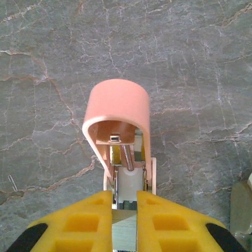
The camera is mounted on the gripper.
how far away is the stapler seen at (119, 105) from the camera in this shot 0.061 m
Between the stapler seen at (119, 105) and the surface at (71, 142), what's the distance? 0.084 m
The surface at (23, 68) further away than the surface at (116, 235)? Yes
Checking: how far is the surface at (119, 20) from my camera right now? 0.136 m
the depth at the surface at (71, 142)? 0.136 m
Can you tell how far the surface at (93, 123) is from the camera? 0.065 m
Estimate the camera's range to the surface at (206, 86). 0.126 m
